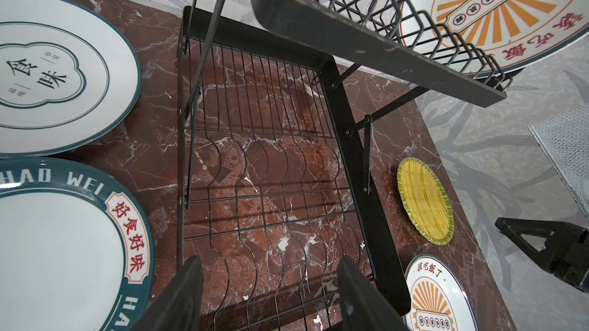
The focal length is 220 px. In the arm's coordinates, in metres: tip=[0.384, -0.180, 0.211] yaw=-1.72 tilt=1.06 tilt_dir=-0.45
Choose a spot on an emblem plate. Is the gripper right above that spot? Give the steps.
Emblem plate: at (38, 74)
Where the gripper would land: (189, 274)
Error right in the picture ≈ -0.198 m
Error up in the picture ≈ 0.184 m
Picture right, in the arm's axes = (cos(yaw), sin(yaw)) = (cos(-1.72), sin(-1.72)) = (-0.149, -0.989)
Picture up, in the arm's axes = (-sin(yaw), cos(yaw)) = (0.989, -0.149)
Move = error right · picture right + error up · picture up = -0.198 · (-0.149, -0.989) + 0.184 · (0.989, -0.149) = (0.211, 0.168) m
Goal = tip + move = (0.384, -0.180) + (0.211, 0.168) = (0.595, -0.012) m
Distance to move = √(0.211² + 0.168²) = 0.270 m
Lined up (within 0.02 m)? 0.270 ≥ 0.02, so no
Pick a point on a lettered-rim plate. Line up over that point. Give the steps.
Lettered-rim plate: at (45, 255)
Where the gripper would land: (189, 274)
Error right in the picture ≈ -0.127 m
Error up in the picture ≈ 0.013 m
Picture right, in the arm's axes = (cos(yaw), sin(yaw)) = (cos(-1.72), sin(-1.72)) = (-0.149, -0.989)
Picture up, in the arm's axes = (-sin(yaw), cos(yaw)) = (0.989, -0.149)
Move = error right · picture right + error up · picture up = -0.127 · (-0.149, -0.989) + 0.013 · (0.989, -0.149) = (0.032, 0.124) m
Goal = tip + move = (0.384, -0.180) + (0.032, 0.124) = (0.416, -0.056) m
Distance to move = √(0.032² + 0.124²) = 0.128 m
Lined up before moving (within 0.02 m)? 0.128 ≥ 0.02, so no
